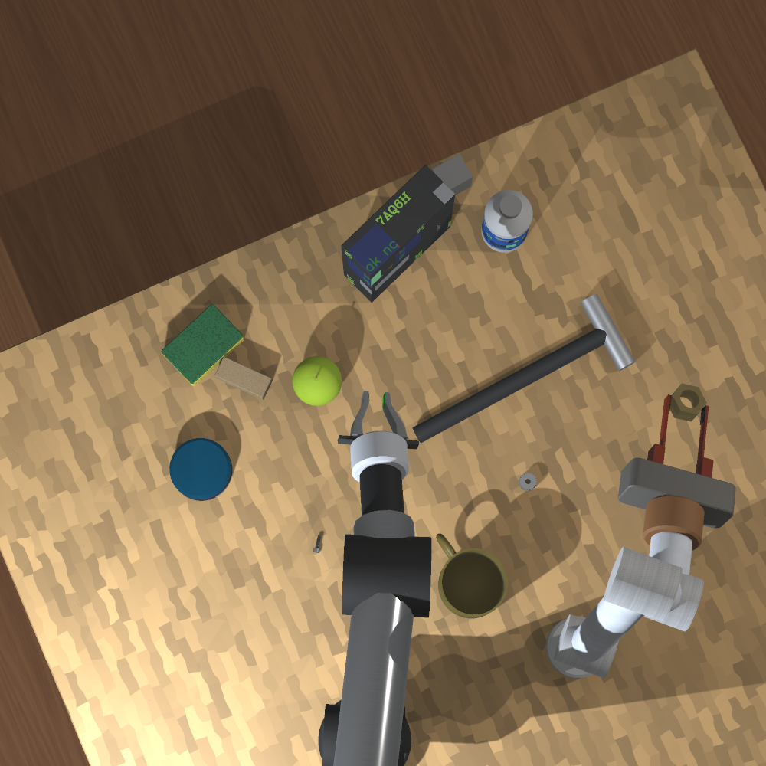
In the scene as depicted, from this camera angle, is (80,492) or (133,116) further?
(133,116)

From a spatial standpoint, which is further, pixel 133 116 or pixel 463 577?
pixel 133 116

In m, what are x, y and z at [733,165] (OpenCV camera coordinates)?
(0.502, -0.312, 2.708)

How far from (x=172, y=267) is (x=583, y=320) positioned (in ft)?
3.608

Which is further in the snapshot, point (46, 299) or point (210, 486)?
point (46, 299)

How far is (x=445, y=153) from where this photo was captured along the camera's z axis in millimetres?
3565

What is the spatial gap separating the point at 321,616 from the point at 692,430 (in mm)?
580

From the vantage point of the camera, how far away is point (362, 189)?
11.663 ft

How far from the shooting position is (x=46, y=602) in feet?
8.579

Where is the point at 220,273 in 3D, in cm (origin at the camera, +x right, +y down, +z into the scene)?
(-23.1, -15.5, 268.4)

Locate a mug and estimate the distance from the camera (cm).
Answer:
(471, 581), 261.5 cm

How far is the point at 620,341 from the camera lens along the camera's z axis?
2.645 meters

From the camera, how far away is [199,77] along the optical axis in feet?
11.771

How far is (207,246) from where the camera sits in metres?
3.539

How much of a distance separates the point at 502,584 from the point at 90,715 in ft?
1.948

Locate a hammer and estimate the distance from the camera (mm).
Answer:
[536,370], 2638 mm

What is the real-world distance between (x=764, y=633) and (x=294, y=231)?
0.863 m

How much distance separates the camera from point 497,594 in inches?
102.85

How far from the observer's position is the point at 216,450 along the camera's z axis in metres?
2.611
